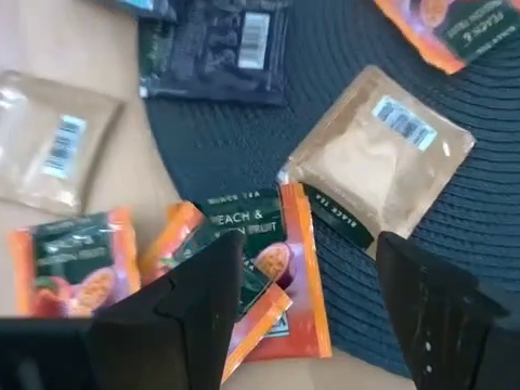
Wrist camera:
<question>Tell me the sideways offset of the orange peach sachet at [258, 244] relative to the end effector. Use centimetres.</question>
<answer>left by 2.0 cm</answer>
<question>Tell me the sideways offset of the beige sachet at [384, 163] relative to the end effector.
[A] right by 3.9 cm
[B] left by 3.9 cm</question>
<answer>A</answer>
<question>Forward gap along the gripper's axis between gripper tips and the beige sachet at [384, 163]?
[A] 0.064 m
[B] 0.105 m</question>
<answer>A</answer>
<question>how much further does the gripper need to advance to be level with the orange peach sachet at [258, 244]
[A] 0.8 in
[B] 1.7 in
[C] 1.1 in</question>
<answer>B</answer>
